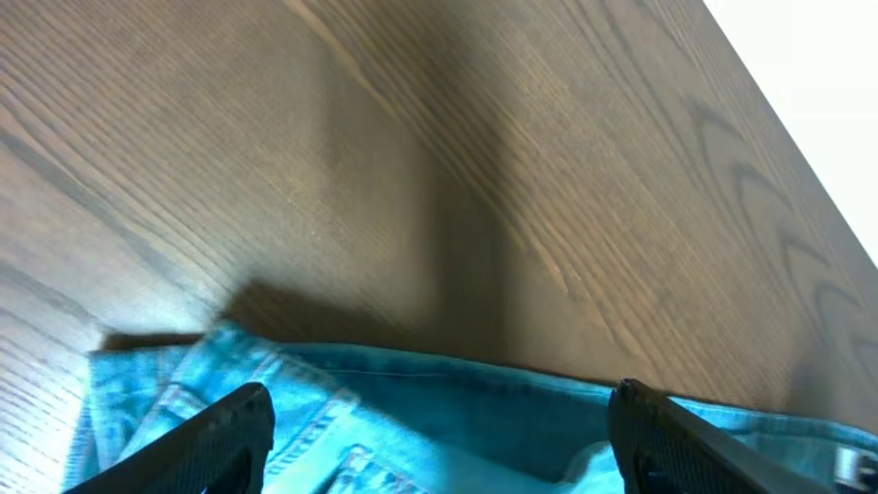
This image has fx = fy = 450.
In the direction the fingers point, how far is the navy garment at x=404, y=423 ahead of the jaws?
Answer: ~18 cm
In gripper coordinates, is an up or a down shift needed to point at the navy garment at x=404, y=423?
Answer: down
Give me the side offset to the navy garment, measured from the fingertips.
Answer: 3 cm to the left
